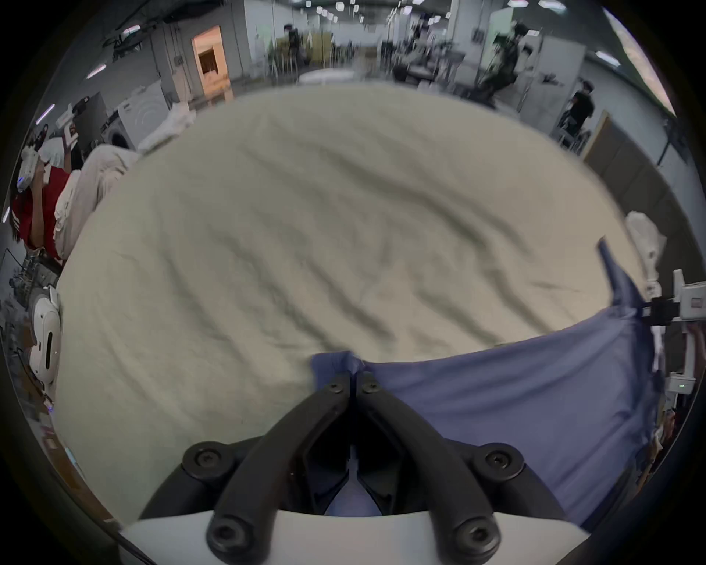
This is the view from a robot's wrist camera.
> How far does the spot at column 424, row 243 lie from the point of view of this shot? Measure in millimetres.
Approximately 193 mm.
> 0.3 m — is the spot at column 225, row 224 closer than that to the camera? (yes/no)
yes
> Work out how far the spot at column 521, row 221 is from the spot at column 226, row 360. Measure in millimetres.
Roughly 382 mm.
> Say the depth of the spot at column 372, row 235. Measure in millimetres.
Maybe 195 mm.
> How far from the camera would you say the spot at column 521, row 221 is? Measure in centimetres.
Maybe 22.2 cm.
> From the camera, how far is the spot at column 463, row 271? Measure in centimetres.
Maybe 18.2 cm.
